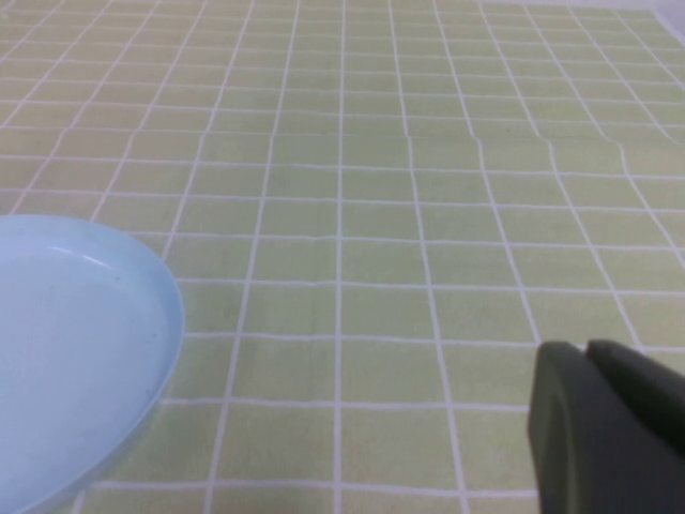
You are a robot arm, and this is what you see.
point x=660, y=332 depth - 0.367 m
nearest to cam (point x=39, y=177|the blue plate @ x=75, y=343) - The blue plate @ x=75, y=343
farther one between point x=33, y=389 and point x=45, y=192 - Point x=45, y=192
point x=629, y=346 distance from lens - 0.359 m
